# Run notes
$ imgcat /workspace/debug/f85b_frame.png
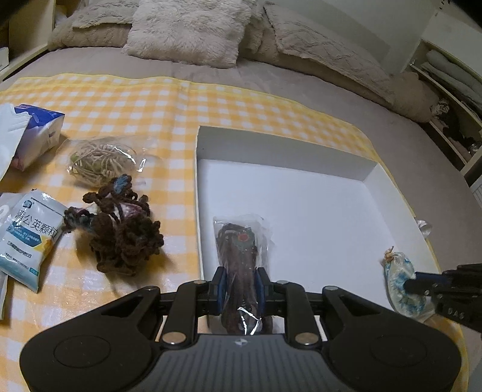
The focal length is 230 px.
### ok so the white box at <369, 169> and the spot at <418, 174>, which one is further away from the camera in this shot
The spot at <418, 174>

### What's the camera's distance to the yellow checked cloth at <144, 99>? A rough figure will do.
13 inches

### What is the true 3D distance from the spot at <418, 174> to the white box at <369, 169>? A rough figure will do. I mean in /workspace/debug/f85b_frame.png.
14 inches

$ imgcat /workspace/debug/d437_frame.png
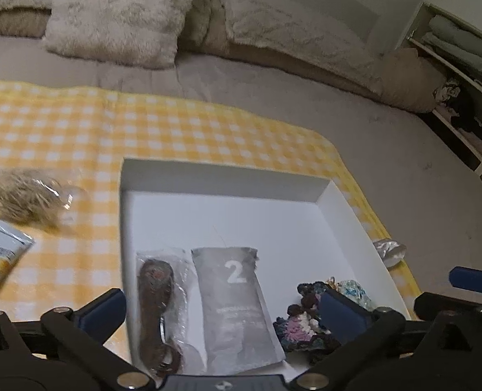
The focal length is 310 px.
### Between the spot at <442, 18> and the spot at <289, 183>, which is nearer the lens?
The spot at <289, 183>

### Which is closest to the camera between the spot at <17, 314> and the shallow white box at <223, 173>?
The spot at <17, 314>

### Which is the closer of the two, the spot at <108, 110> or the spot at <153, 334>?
The spot at <153, 334>

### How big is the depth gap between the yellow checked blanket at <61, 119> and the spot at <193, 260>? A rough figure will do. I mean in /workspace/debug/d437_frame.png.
4 inches

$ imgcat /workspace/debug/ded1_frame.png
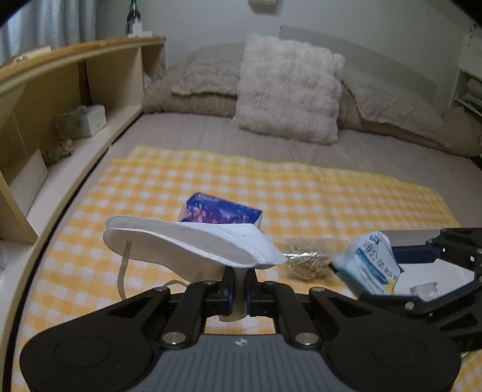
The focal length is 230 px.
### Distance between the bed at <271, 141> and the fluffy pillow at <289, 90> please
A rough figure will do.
7 inches

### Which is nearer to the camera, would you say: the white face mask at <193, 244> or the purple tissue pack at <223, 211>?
The white face mask

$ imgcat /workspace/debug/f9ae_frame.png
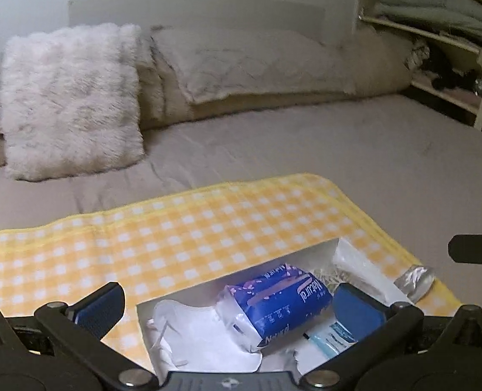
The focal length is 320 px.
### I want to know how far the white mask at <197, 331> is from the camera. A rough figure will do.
14 inches

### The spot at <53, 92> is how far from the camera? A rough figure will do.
23 inches

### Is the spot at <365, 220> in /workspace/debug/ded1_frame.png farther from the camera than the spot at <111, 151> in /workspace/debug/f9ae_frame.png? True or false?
False

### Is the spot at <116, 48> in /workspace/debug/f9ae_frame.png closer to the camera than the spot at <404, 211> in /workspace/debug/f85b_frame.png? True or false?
False

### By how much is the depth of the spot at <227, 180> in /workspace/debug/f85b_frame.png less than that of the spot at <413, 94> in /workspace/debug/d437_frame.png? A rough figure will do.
36 inches

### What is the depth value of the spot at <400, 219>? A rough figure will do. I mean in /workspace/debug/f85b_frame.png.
11 inches

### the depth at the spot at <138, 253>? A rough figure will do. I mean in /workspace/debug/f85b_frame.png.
6 inches

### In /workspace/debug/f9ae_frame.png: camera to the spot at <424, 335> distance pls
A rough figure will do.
3 inches

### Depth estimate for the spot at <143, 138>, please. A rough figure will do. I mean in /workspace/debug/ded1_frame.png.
22 inches

